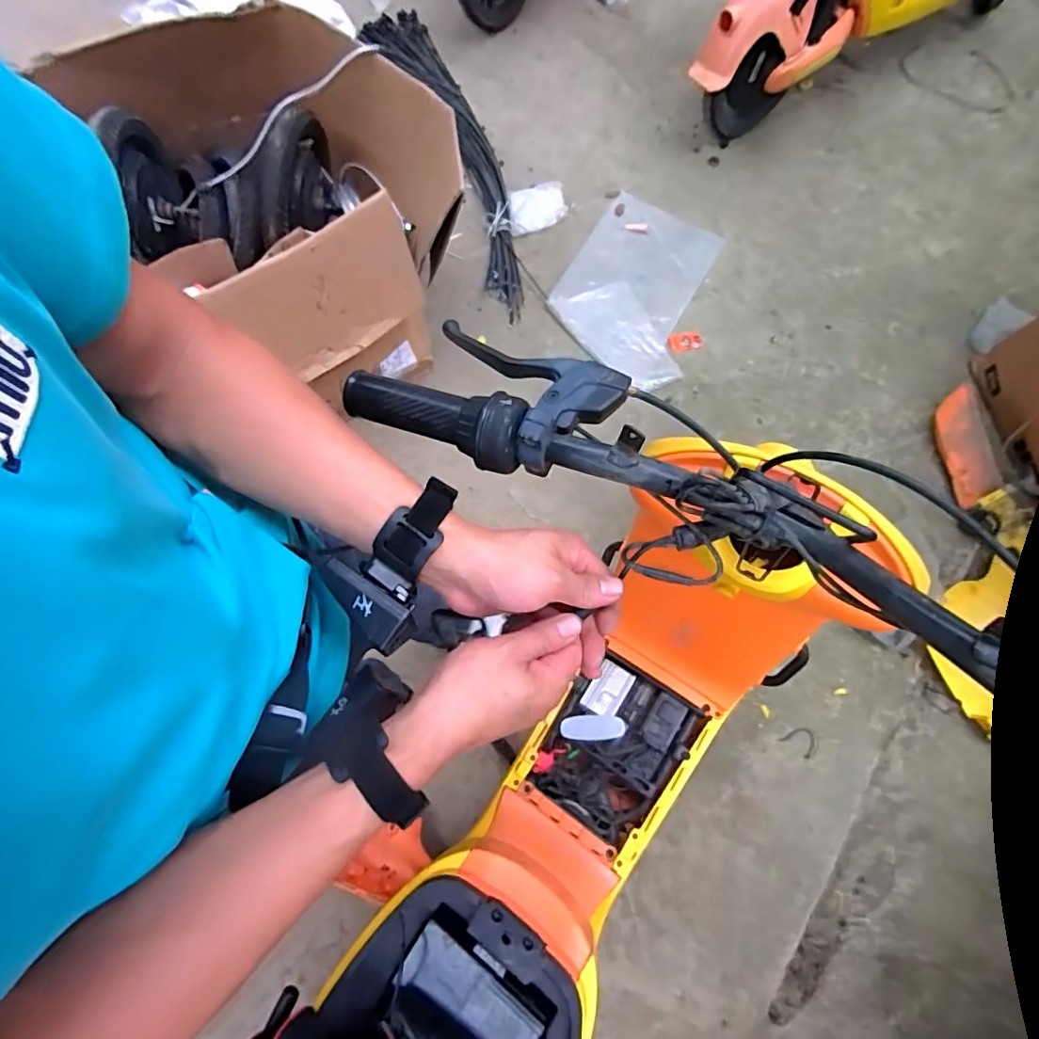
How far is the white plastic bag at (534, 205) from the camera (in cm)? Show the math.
Endpoints: (510, 221), (567, 205)
True size: about 18.3 cm
Size in the image = sqrt((567 - 510)^2 + (221 - 205)^2) = 59 px
Focal length: about 540 px
Depth = focal length * true size / size in the image = 540 * 18.3 / 59 = 167.5 cm
